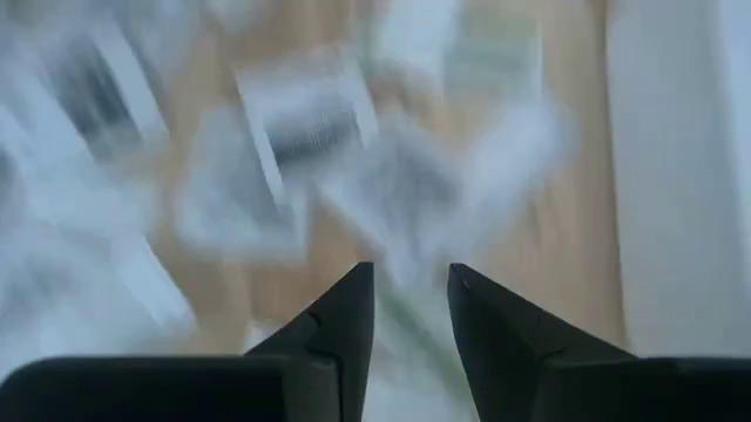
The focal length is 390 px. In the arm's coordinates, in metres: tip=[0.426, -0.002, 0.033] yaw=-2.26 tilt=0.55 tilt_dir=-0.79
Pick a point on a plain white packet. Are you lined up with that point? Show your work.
Plain white packet: pixel (236, 223)
Going straight down, the gripper lands at: (404, 278)
Offset right in the image ≈ -0.066 m
Offset up in the image ≈ 0.021 m
Image right, in the arm's axes = (cos(yaw), sin(yaw)) = (cos(-2.26), sin(-2.26)) = (-0.636, -0.772)
Image up, in the arm's axes = (-sin(yaw), cos(yaw)) = (0.772, -0.636)
Move = offset right × image right + offset up × image up = -0.066 × (-0.636, -0.772) + 0.021 × (0.772, -0.636) = (0.058, 0.038) m
Goal = tip + move = (0.426, -0.002) + (0.058, 0.038) = (0.484, 0.036) m
Distance to move = √(0.058² + 0.038²) = 0.069 m
Lined up (within 0.02 m)? 0.069 ≥ 0.02, so no
